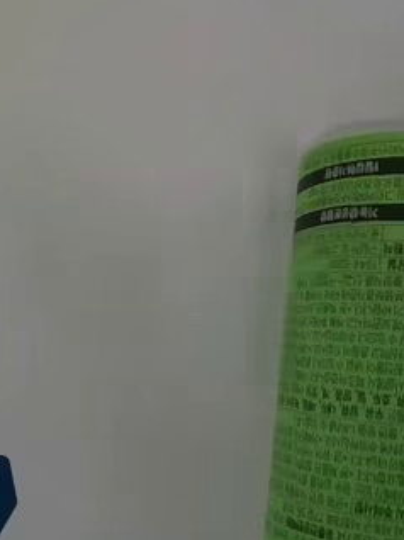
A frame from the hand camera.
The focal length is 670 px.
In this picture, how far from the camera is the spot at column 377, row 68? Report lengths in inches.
9.4
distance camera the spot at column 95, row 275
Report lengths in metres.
0.242
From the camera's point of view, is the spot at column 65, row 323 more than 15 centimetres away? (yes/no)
yes
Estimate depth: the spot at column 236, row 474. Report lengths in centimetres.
22.4
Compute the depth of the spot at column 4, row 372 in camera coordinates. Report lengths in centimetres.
24.2
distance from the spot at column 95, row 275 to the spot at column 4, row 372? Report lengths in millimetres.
47
